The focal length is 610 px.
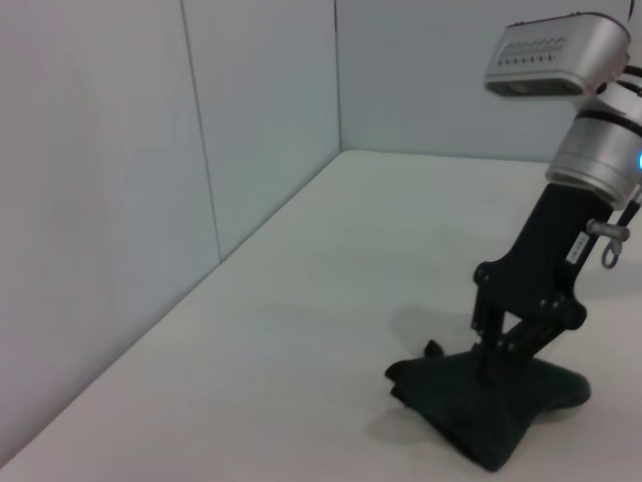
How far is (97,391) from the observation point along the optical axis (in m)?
0.513

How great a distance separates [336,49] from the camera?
90.6 cm

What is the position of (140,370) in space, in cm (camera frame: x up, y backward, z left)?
(-11.0, -53.4, 15.1)

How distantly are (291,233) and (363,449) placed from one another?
348 millimetres

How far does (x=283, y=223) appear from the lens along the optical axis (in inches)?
30.38

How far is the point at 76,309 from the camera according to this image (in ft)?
1.650

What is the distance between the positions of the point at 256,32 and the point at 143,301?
325mm

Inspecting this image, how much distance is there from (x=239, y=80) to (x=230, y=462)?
1.334 ft

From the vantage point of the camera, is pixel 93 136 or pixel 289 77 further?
pixel 289 77

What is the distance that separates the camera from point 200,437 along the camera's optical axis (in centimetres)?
46.2

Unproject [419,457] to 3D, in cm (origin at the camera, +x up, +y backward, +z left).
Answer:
(-15.1, -43.6, -7.5)

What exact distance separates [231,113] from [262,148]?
84 millimetres

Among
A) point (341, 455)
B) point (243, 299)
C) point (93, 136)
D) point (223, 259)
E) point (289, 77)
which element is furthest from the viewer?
point (289, 77)

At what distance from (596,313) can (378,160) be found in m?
0.453

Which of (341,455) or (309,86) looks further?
(309,86)

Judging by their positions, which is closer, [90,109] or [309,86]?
[90,109]

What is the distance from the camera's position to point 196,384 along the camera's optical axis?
514mm

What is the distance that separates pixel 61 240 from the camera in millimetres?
477

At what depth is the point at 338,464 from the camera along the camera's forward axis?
43.3 centimetres

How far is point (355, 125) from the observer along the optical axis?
961mm

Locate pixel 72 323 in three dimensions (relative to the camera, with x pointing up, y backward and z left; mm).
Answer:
(-65, -502, 197)

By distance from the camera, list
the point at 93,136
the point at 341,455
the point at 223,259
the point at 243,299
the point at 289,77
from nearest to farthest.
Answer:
the point at 341,455
the point at 93,136
the point at 243,299
the point at 223,259
the point at 289,77

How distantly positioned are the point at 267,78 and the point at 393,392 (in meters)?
0.415
